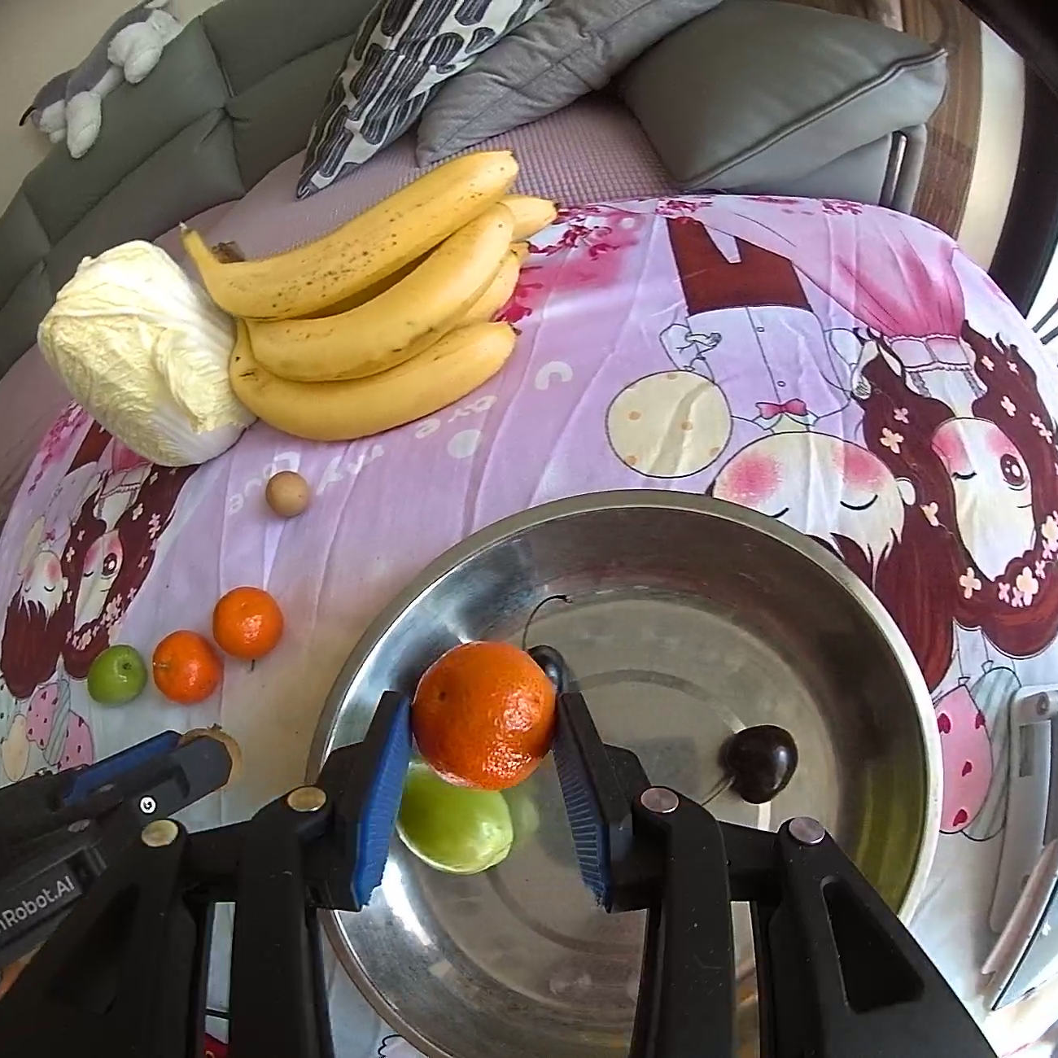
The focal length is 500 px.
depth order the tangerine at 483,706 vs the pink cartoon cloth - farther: The pink cartoon cloth.
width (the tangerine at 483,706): 34 millimeters.
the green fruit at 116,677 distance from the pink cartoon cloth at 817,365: 436 millimeters.
